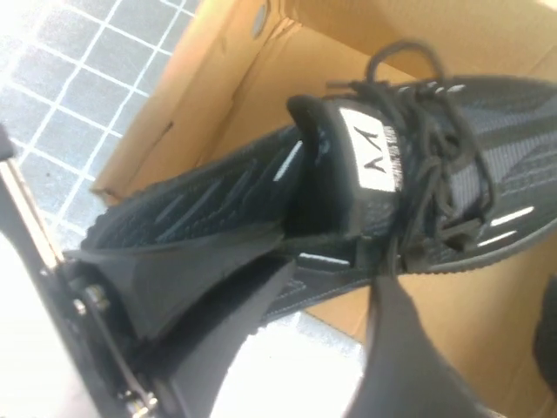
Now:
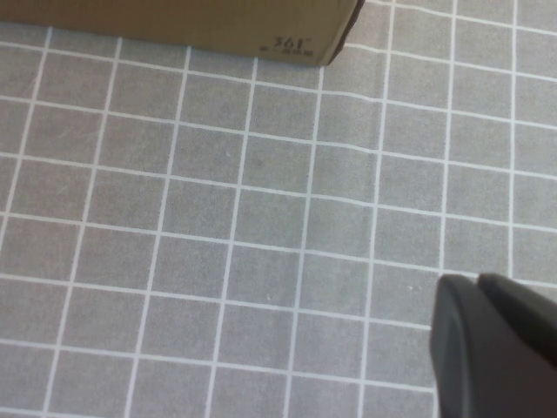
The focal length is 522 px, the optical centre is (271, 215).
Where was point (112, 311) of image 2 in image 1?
out of view
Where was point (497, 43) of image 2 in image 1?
out of view
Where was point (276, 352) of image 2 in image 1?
out of view
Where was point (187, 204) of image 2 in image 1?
out of view
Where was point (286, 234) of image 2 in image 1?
out of view
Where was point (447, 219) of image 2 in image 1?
out of view
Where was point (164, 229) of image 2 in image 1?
out of view
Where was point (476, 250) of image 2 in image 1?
out of view
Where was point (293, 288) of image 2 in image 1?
out of view
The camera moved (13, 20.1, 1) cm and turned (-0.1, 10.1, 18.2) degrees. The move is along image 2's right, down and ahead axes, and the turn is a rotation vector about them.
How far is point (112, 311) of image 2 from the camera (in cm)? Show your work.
Match in image 1: out of view, so can't triangulate
Depth by eye ≈ 33.2 cm
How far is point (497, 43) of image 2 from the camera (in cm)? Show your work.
Match in image 1: out of view, so can't triangulate
Depth by eye ≈ 40.1 cm
